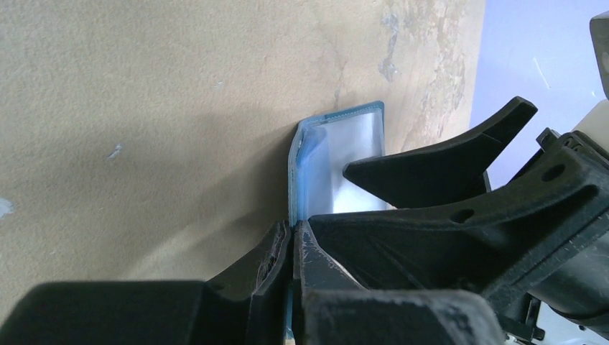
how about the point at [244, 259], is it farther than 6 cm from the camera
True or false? True
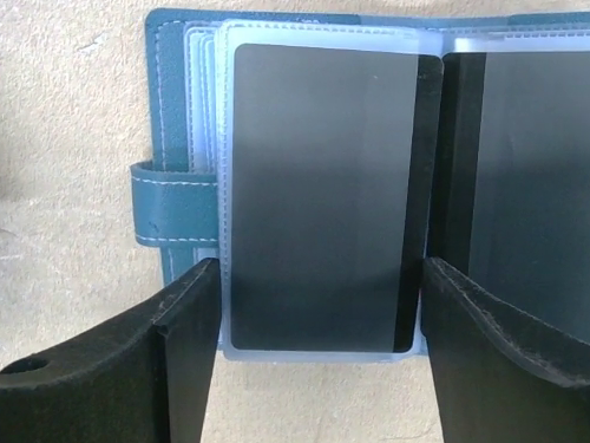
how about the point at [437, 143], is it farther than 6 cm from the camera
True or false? True
